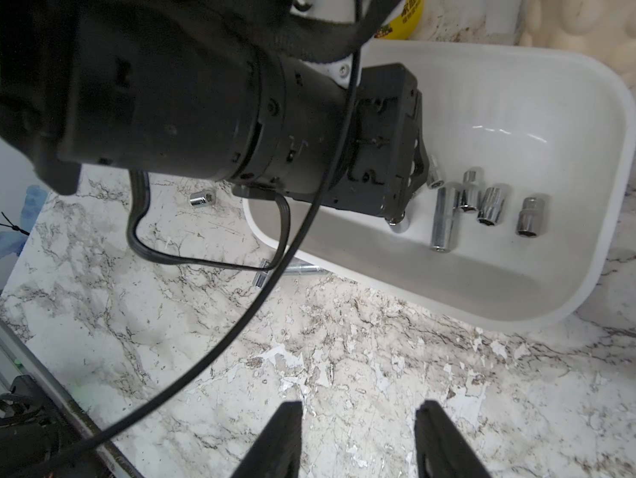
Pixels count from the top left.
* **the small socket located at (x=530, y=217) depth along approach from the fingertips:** 137 mm
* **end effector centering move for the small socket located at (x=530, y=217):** right by 129 mm; up by 18 mm
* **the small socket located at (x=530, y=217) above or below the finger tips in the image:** above
